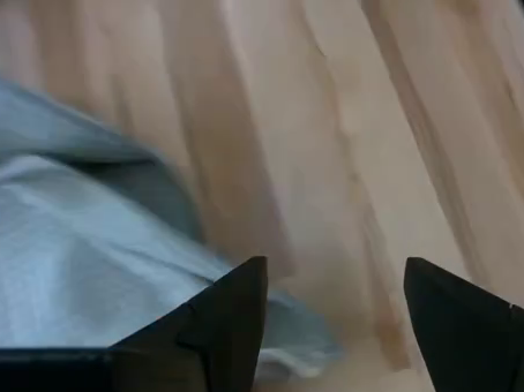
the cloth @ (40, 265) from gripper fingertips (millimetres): 186
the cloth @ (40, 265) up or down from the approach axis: down
